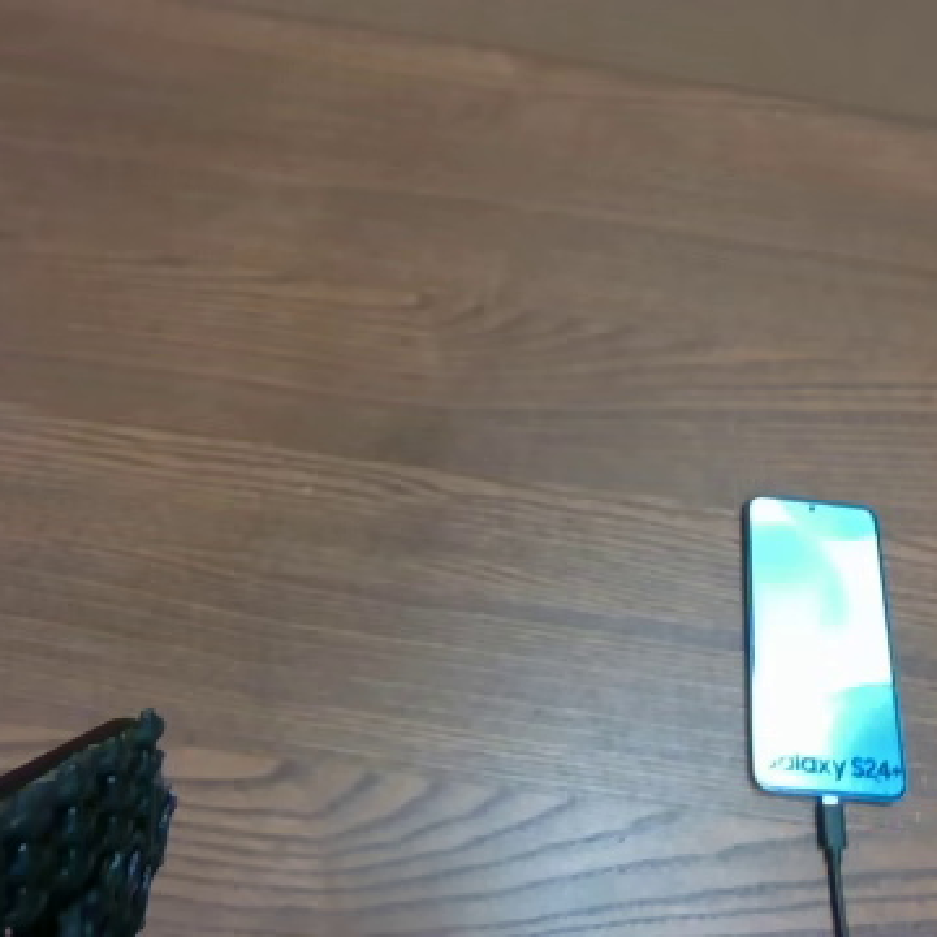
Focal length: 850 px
Need to know how long the phone at column 821, row 646 is before moving on.
1. 29.6cm 2. 15.4cm 3. 8.0cm 4. 4.2cm
2.
Check whether the phone at column 821, row 646 measures more than 4cm from side to side.
1. Yes 2. No
1.
